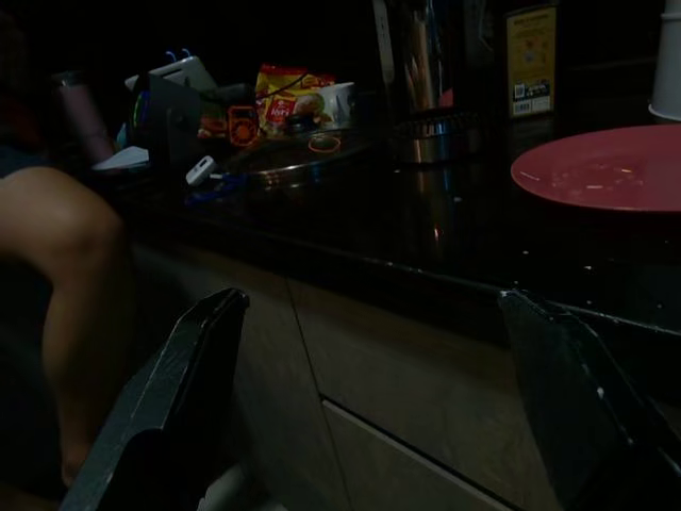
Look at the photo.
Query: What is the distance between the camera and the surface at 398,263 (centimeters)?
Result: It's roughly 30.0 cm from the lens.
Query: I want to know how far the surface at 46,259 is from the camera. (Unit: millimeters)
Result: Roughly 540 mm.
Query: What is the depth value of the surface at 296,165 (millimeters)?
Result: Close to 581 mm.
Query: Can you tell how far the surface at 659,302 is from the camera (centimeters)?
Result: The surface at 659,302 sits about 21.0 cm away.
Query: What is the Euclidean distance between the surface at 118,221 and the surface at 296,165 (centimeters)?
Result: Approximately 25.0 cm.
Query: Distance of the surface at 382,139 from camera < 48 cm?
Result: Nope
